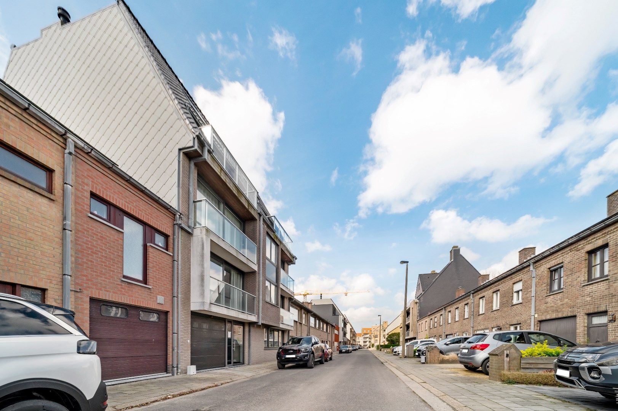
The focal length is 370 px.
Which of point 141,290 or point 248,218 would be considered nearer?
point 141,290

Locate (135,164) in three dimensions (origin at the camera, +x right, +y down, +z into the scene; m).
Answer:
(-6.52, -1.55, 14.01)

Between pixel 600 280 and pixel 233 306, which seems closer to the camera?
pixel 600 280

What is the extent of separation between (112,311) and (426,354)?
14.9 m

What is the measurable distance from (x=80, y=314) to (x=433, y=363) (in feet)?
52.3

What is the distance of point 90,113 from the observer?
49.0ft

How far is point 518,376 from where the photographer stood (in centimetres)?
965

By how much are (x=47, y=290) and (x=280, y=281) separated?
18733mm

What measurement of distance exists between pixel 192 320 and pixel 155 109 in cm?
805

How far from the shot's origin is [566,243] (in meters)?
14.4

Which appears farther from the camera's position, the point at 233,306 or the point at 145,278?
the point at 233,306

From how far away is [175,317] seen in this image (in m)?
12.3

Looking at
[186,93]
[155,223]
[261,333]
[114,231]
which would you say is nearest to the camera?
[114,231]

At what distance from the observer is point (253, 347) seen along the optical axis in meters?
20.0

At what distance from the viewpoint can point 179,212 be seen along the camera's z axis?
12.9m

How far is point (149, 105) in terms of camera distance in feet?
46.3

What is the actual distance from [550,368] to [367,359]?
2110 centimetres

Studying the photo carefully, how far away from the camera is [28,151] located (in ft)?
24.2

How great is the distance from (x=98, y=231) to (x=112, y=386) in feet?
12.4

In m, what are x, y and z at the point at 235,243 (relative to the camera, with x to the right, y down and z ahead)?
(-3.35, 1.72, 16.91)

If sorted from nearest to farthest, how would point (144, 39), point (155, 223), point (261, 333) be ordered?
1. point (155, 223)
2. point (144, 39)
3. point (261, 333)

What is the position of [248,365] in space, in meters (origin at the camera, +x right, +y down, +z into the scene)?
(-2.96, 7.89, 18.38)

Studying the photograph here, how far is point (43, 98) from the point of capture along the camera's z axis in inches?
638
